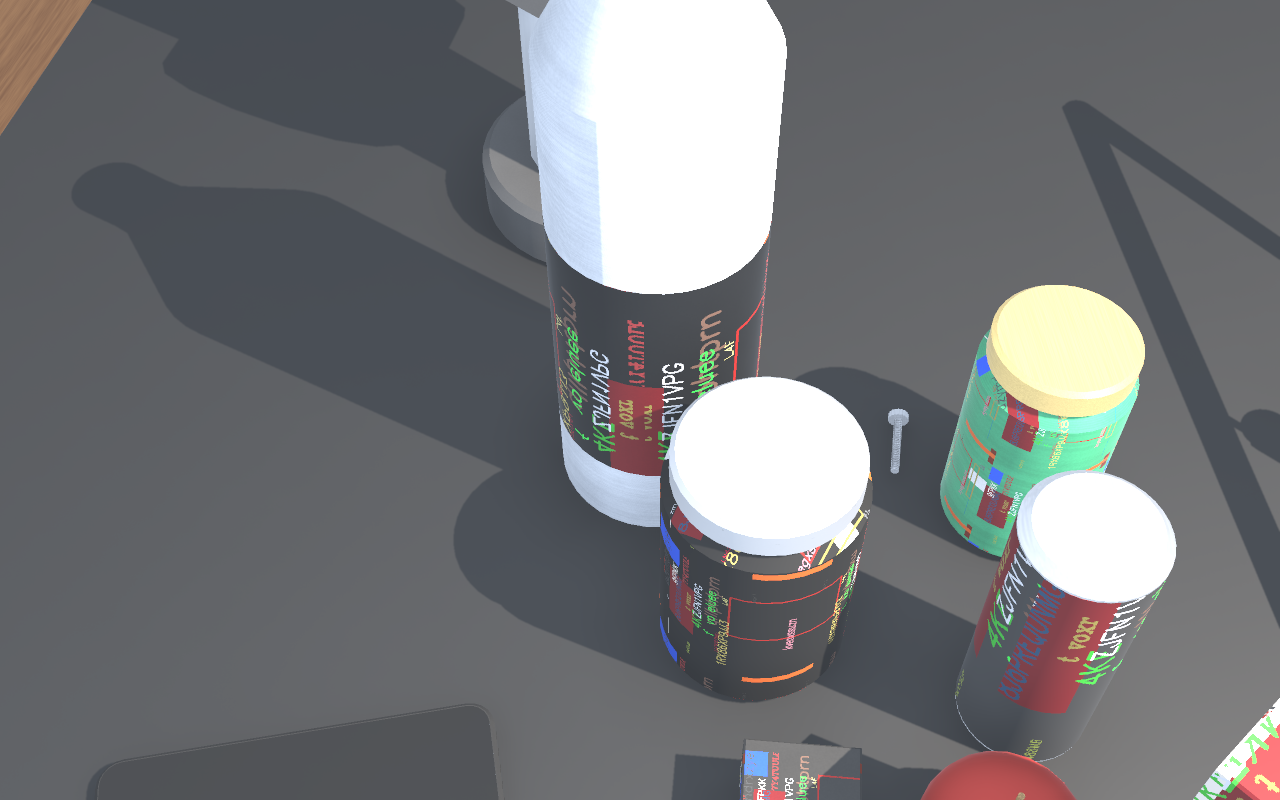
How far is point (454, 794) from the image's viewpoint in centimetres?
55.2

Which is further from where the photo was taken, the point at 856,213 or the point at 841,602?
the point at 856,213

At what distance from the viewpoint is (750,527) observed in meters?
0.489

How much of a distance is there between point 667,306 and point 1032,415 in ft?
0.493

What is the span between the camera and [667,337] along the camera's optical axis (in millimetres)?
535

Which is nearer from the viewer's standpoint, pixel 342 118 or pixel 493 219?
pixel 493 219

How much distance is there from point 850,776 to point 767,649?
0.184ft

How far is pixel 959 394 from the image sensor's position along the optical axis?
26.92 inches

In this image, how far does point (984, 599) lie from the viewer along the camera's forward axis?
0.613 metres

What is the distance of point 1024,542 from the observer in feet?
1.565

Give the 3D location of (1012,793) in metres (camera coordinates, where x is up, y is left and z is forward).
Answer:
(-0.139, -0.132, 0.500)

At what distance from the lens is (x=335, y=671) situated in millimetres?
594

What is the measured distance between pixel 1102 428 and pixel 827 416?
0.375ft

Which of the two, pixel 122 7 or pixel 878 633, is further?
pixel 122 7

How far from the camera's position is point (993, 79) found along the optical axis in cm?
82.9

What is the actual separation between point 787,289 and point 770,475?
241 millimetres

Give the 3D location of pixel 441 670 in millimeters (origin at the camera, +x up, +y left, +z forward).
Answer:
(-114, 83, 594)

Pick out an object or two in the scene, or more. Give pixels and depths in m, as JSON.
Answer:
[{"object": "bolt", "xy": [898, 422], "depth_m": 0.665}, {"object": "can", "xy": [1062, 611], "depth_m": 0.475}]
